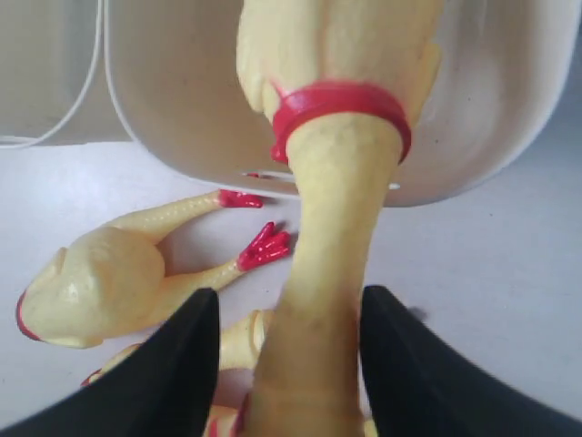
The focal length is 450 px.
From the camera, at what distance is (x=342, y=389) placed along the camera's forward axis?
0.103 m

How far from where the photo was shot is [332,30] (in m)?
0.123

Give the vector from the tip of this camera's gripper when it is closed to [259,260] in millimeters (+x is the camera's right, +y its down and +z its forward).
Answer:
(-21, 13, 204)

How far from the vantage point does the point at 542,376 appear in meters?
0.281

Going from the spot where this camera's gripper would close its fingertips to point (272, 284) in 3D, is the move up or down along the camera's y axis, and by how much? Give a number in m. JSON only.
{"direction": "down", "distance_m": 0.032}

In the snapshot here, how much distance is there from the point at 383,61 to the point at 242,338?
0.767 feet

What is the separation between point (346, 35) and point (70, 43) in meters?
0.329

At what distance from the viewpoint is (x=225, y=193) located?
32.6cm

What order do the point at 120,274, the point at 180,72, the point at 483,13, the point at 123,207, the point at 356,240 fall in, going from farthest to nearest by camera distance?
the point at 123,207, the point at 120,274, the point at 483,13, the point at 180,72, the point at 356,240

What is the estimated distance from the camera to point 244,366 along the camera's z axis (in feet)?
1.031

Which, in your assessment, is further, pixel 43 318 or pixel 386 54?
pixel 43 318

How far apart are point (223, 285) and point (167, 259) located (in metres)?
0.058

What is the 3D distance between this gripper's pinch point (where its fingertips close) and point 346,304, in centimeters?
1.9

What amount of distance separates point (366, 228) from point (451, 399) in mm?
54

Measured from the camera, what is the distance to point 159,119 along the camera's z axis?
8.19 inches

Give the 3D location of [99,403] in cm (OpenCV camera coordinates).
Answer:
(-2.9, 3.1, 6.8)

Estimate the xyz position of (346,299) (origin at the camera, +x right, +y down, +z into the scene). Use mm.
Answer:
(14, 24, 109)

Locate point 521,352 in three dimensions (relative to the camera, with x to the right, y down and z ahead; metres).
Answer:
(0.146, 0.096, 0.284)

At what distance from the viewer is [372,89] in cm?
12.4

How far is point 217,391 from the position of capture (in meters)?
0.358

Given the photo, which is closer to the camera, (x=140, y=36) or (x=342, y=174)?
(x=342, y=174)

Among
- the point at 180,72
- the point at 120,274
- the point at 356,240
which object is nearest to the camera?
the point at 356,240

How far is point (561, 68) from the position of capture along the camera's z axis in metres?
0.140

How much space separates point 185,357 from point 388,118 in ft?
0.261

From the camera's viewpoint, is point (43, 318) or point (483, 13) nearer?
point (483, 13)

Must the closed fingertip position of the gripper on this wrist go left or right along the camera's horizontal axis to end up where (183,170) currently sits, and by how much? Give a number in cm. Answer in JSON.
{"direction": "left", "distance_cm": 4.4}

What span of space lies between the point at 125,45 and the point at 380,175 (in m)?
0.139
